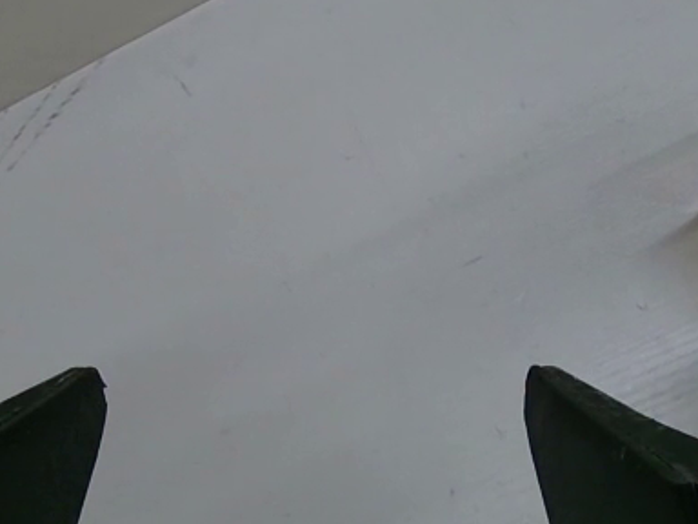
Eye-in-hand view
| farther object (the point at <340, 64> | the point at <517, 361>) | the point at <340, 64> |
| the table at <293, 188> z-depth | 41 centimeters |
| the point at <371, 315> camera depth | 36 centimeters |
